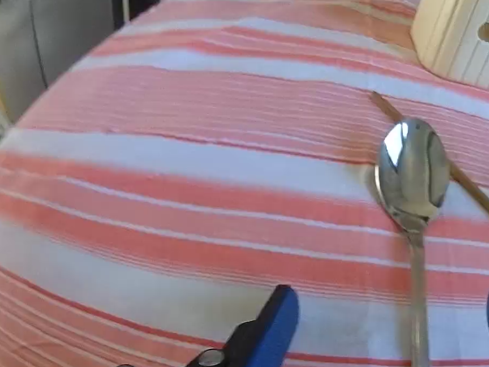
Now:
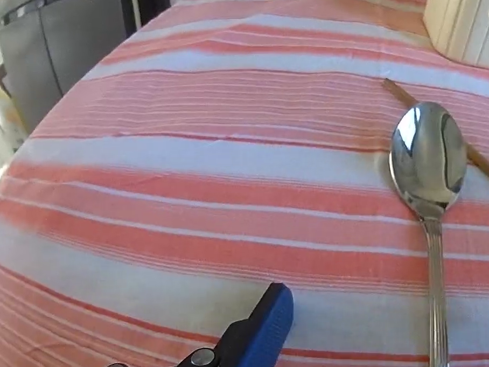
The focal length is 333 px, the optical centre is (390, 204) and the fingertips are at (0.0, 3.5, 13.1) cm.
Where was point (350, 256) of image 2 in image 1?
[338, 265]
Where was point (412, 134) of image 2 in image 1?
[399, 151]
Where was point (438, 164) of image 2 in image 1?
[422, 179]
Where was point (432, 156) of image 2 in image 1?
[417, 172]
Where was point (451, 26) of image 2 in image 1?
[438, 42]
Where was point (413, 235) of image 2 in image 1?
[398, 246]
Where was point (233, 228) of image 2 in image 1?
[225, 233]
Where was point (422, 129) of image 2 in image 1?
[408, 146]
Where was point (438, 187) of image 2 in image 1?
[421, 202]
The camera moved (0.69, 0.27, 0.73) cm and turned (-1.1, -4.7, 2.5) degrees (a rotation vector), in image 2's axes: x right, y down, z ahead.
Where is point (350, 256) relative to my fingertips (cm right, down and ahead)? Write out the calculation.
In image 1: (338, 265)
Lens distortion: small
Corrected for the turn = (338, 265) rotated by (1.1, 4.7, -2.5) degrees = (368, 259)
Disparity in x = 368 - 350 = 18 px
Pixels from centre = 368 - 390 = -22 px
Depth = (focal length * move right - pixels from centre * move ahead) / disparity = (333 * 0.69 - (-22) * 0.73) / 18 = (229.77 - (-16.06)) / 18 = 245.83 / 18 = 13.7 cm
Right of the camera = (x - centre x) * depth / focal length = (350 - 390) * 13.7 / 333 = -1.6 cm
Down from the camera = (y - centre y) * depth / focal length = (256 - 204) * 13.7 / 333 = 2.1 cm
Offset = (right, down, depth) - fingertips = (-1.6, 2.1, 13.7) - (0.0, 3.5, 13.1) = (-1.6, -1.4, 0.6) cm
Would closing now pinch that exact spot? maybe
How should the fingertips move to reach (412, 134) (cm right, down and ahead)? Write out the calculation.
In image 1: (399, 151)
Lens distortion: small
Corrected for the turn = (399, 151) rotated by (1.1, 4.7, -2.5) degrees = (424, 143)
Disparity in x = 424 - 412 = 12 px
Pixels from centre = 424 - 390 = 34 px
Depth = (focal length * move right - pixels from centre * move ahead) / disparity = (333 * 0.69 - 34 * 0.73) / 12 = (229.77 - 24.82) / 12 = 204.95 / 12 = 17.1 cm
Right of the camera = (x - centre x) * depth / focal length = (412 - 390) * 17.1 / 333 = 1.1 cm
Down from the camera = (y - centre y) * depth / focal length = (134 - 204) * 17.1 / 333 = -3.6 cm
Offset = (right, down, depth) - fingertips = (1.1, -3.6, 17.1) - (0.0, 3.5, 13.1) = (1.1, -7.1, 4.0) cm
Would closing now pinch that exact spot? no
